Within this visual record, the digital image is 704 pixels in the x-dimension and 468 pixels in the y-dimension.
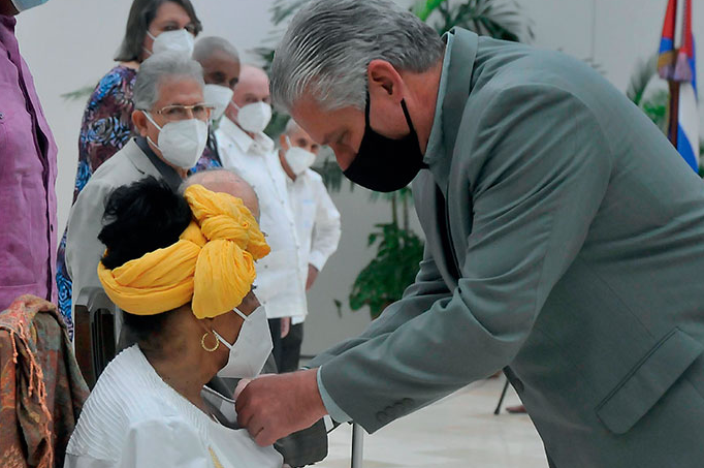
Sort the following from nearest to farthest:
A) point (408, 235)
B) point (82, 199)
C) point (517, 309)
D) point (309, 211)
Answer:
point (517, 309)
point (82, 199)
point (309, 211)
point (408, 235)

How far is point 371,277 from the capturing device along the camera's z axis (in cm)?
867

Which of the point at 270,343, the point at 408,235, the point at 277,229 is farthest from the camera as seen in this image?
the point at 408,235

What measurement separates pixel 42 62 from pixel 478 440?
3925 millimetres

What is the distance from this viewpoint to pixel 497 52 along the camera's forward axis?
1.95 metres

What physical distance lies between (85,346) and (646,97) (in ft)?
24.3

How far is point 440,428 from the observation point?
6400 mm

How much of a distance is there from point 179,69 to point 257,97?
1.59 metres

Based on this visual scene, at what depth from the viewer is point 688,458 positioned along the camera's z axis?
178cm

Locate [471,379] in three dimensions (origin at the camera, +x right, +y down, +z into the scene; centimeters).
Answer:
(21, 25, 175)

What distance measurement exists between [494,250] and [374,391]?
0.33 meters

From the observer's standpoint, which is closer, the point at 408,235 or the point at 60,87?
the point at 60,87

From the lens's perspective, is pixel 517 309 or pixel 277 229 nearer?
pixel 517 309

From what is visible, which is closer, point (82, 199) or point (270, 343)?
point (270, 343)

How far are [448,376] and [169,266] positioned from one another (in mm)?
553

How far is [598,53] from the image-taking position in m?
9.08

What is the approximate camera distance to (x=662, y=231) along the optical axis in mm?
1796

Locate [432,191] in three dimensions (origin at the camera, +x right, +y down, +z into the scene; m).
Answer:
(0.16, -0.09, 2.05)

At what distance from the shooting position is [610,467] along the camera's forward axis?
1838 mm

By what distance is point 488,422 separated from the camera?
6637 millimetres

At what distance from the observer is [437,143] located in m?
1.91

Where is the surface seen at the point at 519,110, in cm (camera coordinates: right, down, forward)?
(29, -21, 173)

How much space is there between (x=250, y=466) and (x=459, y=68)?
0.87 meters
